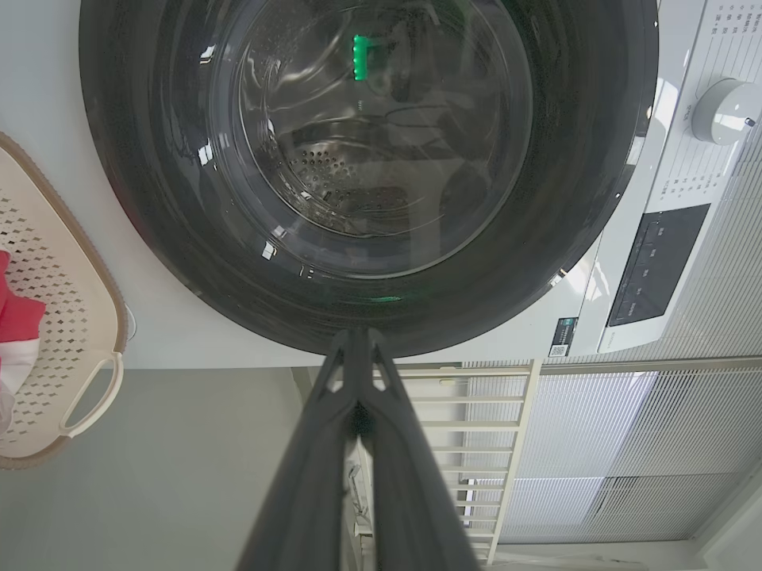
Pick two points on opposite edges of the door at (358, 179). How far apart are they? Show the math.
Real size ≈ 46.7 cm
Endpoints: (108, 179), (629, 179)
Size in pixels = 629 − 108 = 521 px
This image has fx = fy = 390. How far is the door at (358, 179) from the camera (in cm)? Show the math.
Distance from the camera = focal length × real size / size in pixels = 390 × 46.7 / 521 = 35.0 cm
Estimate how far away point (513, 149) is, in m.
0.35
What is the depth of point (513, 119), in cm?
34.6
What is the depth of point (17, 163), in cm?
35.2
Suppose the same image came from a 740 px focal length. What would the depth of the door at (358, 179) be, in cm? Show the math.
Distance from the camera = focal length × real size / size in pixels = 740 × 46.7 / 521 = 66.3 cm
